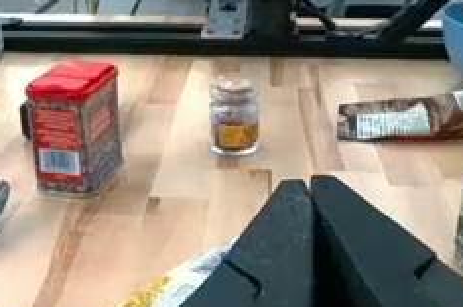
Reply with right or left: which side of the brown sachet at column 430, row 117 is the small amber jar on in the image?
Left.
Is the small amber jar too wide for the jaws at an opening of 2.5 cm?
Yes.
